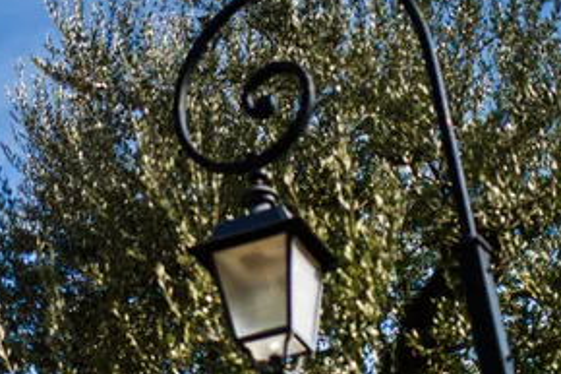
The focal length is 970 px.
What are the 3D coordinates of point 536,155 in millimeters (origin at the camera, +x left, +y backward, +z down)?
(-2827, -10931, -349)

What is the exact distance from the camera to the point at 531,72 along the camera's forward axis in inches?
467

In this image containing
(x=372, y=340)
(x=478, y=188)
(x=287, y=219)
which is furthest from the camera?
(x=478, y=188)

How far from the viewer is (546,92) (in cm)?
1147

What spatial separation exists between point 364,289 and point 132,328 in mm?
2540

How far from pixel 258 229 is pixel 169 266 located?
6174 mm

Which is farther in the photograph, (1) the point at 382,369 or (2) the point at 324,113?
(2) the point at 324,113

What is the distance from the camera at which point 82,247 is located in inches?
445

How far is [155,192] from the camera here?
10065 mm

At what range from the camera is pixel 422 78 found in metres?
11.4

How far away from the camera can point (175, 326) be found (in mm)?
9917

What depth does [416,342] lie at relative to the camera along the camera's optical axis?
981 cm

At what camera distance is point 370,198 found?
1073 centimetres

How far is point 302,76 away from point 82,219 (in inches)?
271

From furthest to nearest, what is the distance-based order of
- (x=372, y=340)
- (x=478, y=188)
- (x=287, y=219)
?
(x=478, y=188)
(x=372, y=340)
(x=287, y=219)

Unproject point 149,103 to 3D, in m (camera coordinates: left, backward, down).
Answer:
(1.67, -12.24, -1.06)

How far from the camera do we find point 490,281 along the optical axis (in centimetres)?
435

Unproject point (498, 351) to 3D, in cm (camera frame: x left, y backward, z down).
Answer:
(-92, -421, 69)

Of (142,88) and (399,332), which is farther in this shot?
(142,88)

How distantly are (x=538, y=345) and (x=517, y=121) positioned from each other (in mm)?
2695

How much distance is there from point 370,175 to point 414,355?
2167mm

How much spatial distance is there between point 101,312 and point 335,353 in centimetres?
278

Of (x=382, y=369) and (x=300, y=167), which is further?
(x=300, y=167)
